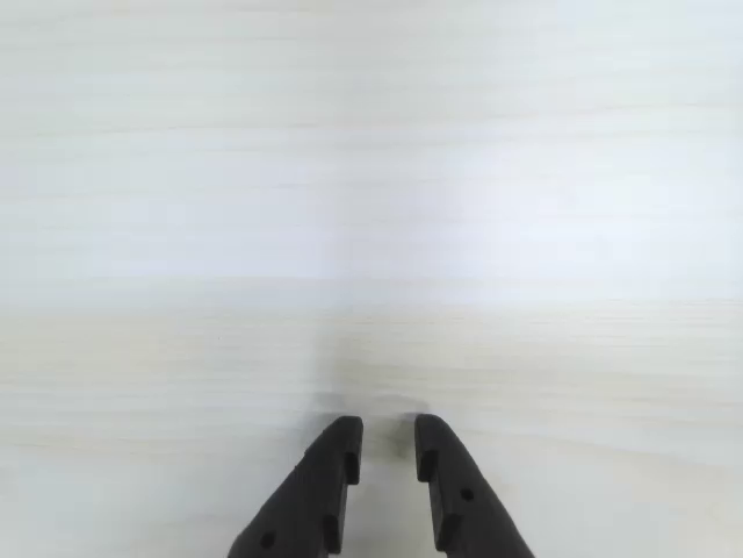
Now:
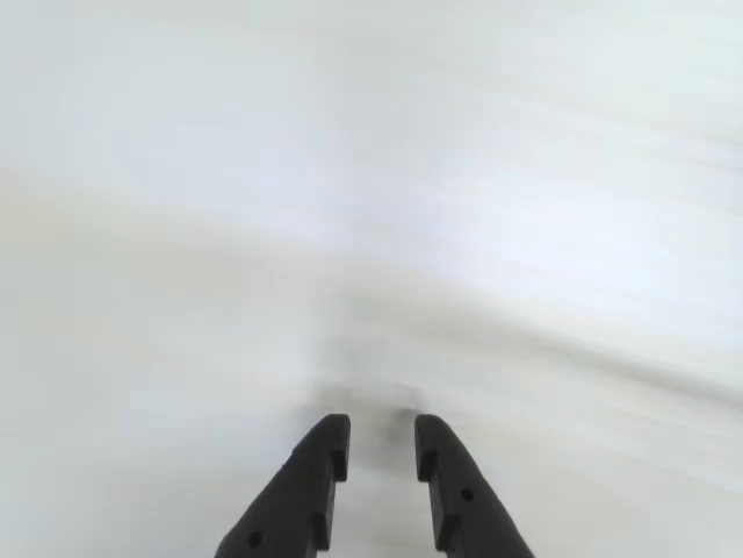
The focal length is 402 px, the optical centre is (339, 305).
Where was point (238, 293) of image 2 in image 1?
[155, 343]
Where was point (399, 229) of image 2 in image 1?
[295, 249]
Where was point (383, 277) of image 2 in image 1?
[289, 298]
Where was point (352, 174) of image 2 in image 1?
[239, 207]
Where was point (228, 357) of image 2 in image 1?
[158, 407]
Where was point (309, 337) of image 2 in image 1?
[231, 371]
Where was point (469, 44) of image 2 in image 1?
[322, 61]
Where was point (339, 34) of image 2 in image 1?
[199, 76]
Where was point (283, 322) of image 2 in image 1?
[204, 362]
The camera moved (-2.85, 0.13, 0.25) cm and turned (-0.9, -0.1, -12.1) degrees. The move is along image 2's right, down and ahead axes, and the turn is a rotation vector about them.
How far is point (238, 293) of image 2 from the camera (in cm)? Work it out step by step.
In image 1: (155, 343)
Lens distortion: small
Corrected for the turn = (155, 343) rotated by (0.9, 0.1, 12.1) degrees = (153, 297)
Disparity in x = 153 - 238 = -85 px
Pixels from centre = 153 - 339 = -186 px
Depth = (focal length * move right - pixels from centre * move ahead) / disparity = (402 * (-2.85) - (-186) * 0.25) / (-85) = (-1145.7 - (-46.5)) / (-85) = -1099.2 / (-85) = 12.9 cm
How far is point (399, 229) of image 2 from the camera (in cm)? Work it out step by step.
In image 1: (295, 249)
Lens distortion: small
Corrected for the turn = (295, 249) rotated by (0.9, 0.1, 12.1) degrees = (309, 235)
Disparity in x = 309 - 399 = -90 px
Pixels from centre = 309 - 339 = -30 px
Depth = (focal length * move right - pixels from centre * move ahead) / disparity = (402 * (-2.85) - (-30) * 0.25) / (-90) = (-1145.7 - (-7.5)) / (-90) = -1138.2 / (-90) = 12.6 cm
